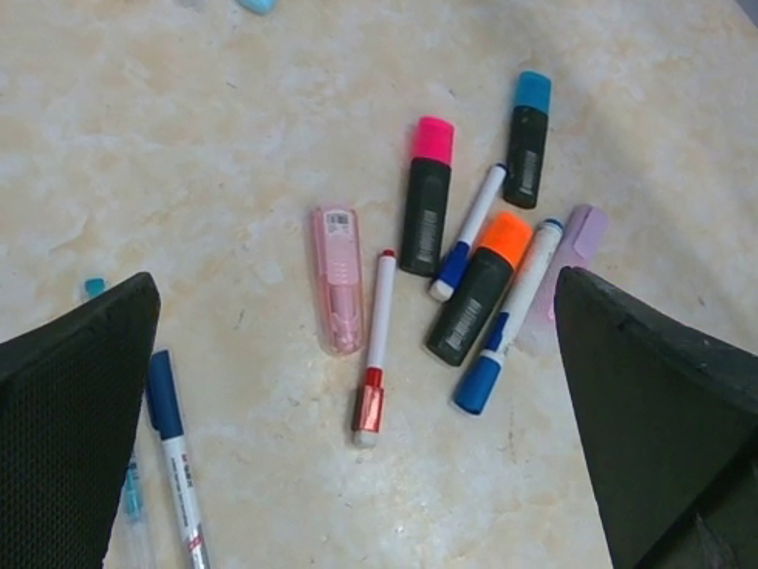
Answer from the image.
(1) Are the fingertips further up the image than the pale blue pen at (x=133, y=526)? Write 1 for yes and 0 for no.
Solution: 1.
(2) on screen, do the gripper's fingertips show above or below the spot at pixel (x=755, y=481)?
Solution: Above.
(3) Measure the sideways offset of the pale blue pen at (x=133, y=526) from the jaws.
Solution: 0.103 m to the left.
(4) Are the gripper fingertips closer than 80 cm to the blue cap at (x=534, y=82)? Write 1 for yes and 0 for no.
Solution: 1
